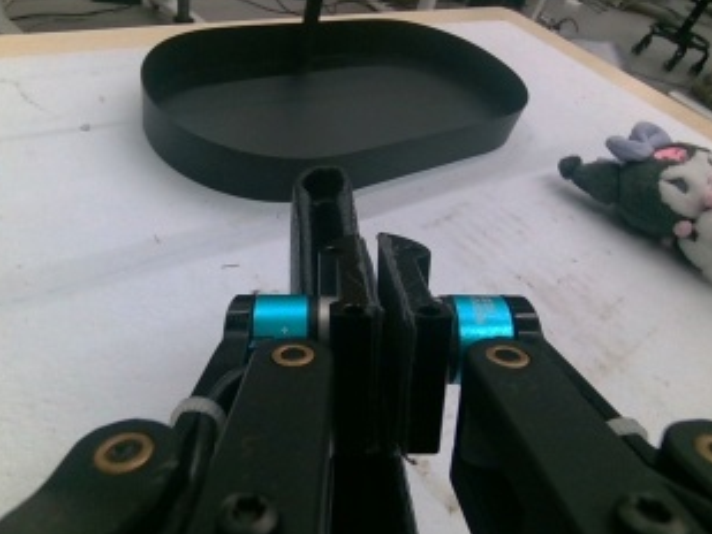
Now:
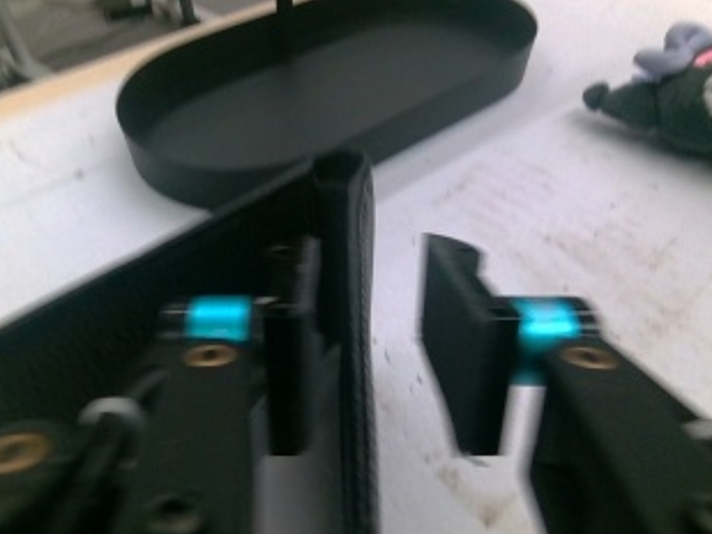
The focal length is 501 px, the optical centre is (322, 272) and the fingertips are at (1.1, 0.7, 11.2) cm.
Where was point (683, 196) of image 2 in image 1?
[630, 265]
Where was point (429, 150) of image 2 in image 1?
[423, 181]
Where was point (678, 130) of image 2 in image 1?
[633, 208]
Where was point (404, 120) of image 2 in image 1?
[408, 148]
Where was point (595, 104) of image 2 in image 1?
[568, 174]
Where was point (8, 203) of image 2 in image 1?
[7, 138]
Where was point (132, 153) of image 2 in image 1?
[145, 119]
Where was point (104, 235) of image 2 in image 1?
[108, 190]
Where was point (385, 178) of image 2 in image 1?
[382, 196]
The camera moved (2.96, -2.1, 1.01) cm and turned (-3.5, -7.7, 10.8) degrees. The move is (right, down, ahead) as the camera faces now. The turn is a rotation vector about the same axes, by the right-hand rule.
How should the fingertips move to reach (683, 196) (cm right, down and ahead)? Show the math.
Match in image 1: (630, 265)
Lens distortion: small
Without the rotation = (630, 265) rotated by (3.5, 7.7, -10.8) degrees = (723, 162)
Shift in x = 723 - 683 = 40 px
Pixels from centre = 723 - 322 = 401 px
Depth = (focal length × move right - pixels from centre × move ahead) / shift = (501 × 2.96 - 401 × 1.01) / 40 = (1482.96 - 405.01) / 40 = 1077.95 / 40 = 26.9 cm
Right of the camera ≈ 19.6 cm
Down from the camera ≈ -4.1 cm
From the fingertips = (right, down, depth) - fingertips = (19.6, -4.1, 26.9) - (1.1, 0.7, 11.2) = (18.5, -4.8, 15.7) cm
If I closed now, would that point be between the fingertips? no
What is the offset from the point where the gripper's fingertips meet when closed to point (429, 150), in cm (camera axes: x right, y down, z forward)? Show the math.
Match in image 1: (423, 181)
Lens distortion: small
Without the rotation = (423, 181) rotated by (3.5, 7.7, -10.8) degrees = (474, 121)
Shift in x = 474 - 429 = 45 px
Pixels from centre = 474 - 322 = 152 px
Depth = (focal length × move right - pixels from centre × move ahead) / shift = (501 × 2.96 - 152 × 1.01) / 45 = (1482.96 - 153.52) / 45 = 1329.44 / 45 = 29.5 cm
Right of the camera = (x - centre x) × depth / focal length = (429 - 322) × 29.5 / 501 = 6.3 cm
Down from the camera = (y - centre y) × depth / focal length = (150 - 272) × 29.5 / 501 = -7.2 cm
From the fingertips = (right, down, depth) - fingertips = (6.3, -7.2, 29.5) - (1.1, 0.7, 11.2) = (5.2, -7.9, 18.3) cm
If I closed now, would that point be between the fingertips? no
